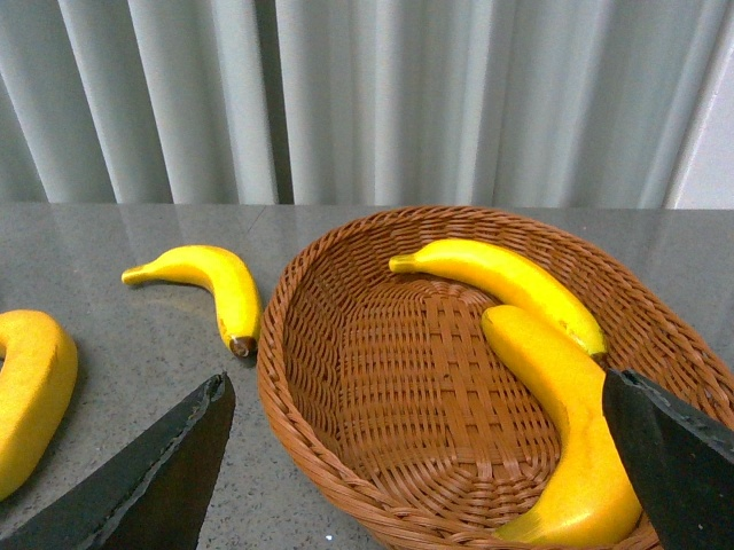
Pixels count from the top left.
In the wrist camera image, the vertical offset of the banana basket near (391, 401) from the gripper's pointing line is 15 centimetres down.
Depth-wise, along the approach, the banana basket near (391, 401) lies in front of the fingers by 14 centimetres.
